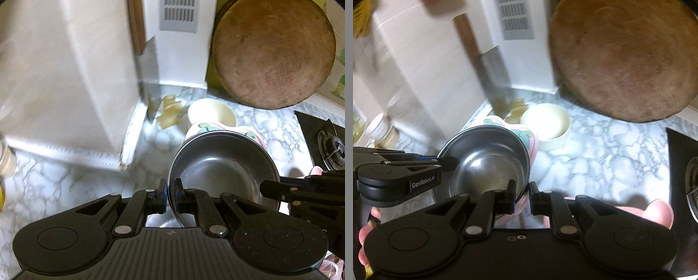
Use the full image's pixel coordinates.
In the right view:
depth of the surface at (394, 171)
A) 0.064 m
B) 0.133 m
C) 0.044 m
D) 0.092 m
D) 0.092 m

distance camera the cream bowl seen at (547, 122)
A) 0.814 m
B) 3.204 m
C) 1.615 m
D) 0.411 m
D) 0.411 m

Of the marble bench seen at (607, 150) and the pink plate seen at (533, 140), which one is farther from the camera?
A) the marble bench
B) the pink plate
A) the marble bench

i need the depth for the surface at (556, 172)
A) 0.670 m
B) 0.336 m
B) 0.336 m

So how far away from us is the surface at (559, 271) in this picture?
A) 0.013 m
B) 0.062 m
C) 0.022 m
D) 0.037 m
D) 0.037 m

